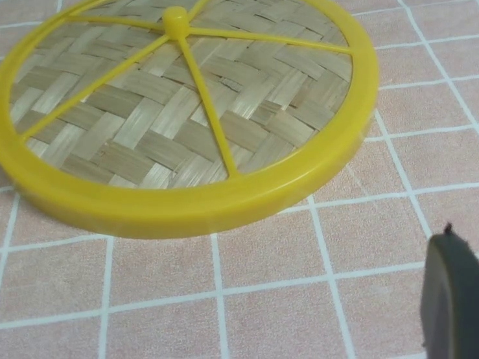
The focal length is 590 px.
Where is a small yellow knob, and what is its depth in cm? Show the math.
Position in the image: (176, 19)
Edge pixels: (173, 6), (179, 39)
Apparent size = sqrt((179 - 173)^2 + (39 - 6)^2) = 34 px
True size: about 1.9 cm
Distance = focal length * true size / apparent size = 590 * 1.9 / 34 = 33.0 cm
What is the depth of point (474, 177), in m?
0.290
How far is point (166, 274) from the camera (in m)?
0.260
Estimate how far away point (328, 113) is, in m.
0.297
